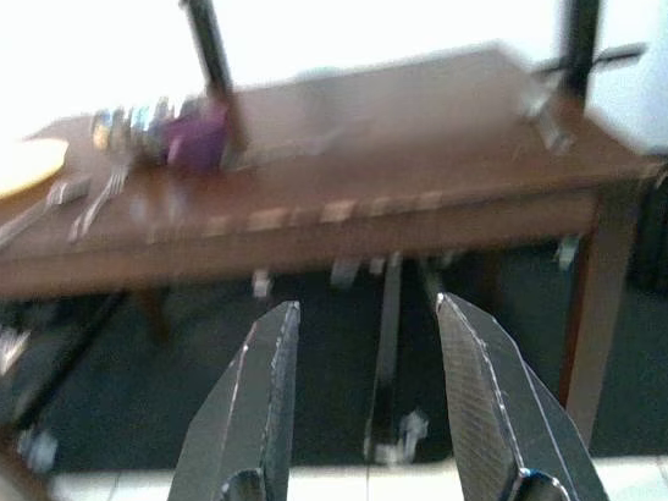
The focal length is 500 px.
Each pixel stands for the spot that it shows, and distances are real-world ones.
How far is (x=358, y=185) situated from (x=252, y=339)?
0.432 meters

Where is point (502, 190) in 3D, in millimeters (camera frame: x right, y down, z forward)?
(158, -57, 470)

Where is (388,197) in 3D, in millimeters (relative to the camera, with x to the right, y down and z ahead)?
(53, -52, 487)

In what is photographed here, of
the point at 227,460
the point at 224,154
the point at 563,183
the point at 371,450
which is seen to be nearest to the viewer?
the point at 227,460

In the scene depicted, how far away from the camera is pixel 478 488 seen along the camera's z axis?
0.080m

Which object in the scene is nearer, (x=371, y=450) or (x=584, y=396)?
(x=584, y=396)

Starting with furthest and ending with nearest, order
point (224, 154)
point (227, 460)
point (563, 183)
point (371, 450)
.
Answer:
point (371, 450) > point (224, 154) > point (563, 183) > point (227, 460)

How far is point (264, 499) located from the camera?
67mm

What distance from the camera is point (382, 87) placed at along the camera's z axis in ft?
2.699

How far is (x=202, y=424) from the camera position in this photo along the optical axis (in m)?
0.073

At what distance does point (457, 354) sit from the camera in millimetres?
96

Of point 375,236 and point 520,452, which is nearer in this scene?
point 520,452

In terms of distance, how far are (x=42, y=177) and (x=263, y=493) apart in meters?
0.731

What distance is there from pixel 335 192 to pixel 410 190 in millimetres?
76

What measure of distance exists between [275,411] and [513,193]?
44.0 cm

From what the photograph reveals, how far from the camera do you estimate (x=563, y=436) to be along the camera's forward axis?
7.1 cm

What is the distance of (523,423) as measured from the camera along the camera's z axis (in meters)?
0.072

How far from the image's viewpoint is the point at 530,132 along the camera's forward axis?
1.855 feet

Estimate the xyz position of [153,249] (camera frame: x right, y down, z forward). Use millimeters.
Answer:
(-186, -1, 511)

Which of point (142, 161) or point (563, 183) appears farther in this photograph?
point (142, 161)

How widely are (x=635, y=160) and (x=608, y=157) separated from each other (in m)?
0.023

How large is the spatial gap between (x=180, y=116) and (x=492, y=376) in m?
0.627

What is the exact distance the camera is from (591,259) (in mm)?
518
